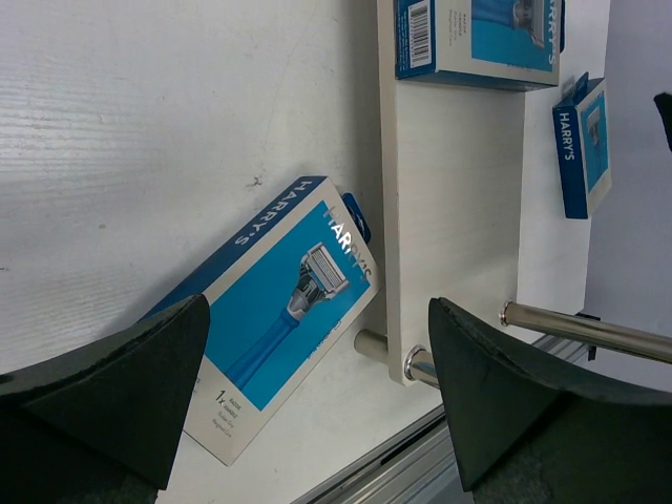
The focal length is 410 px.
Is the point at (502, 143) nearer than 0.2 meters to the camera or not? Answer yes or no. No.
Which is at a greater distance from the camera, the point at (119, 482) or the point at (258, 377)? The point at (258, 377).
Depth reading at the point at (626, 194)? 0.770 meters.
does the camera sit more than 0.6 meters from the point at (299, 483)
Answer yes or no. No.
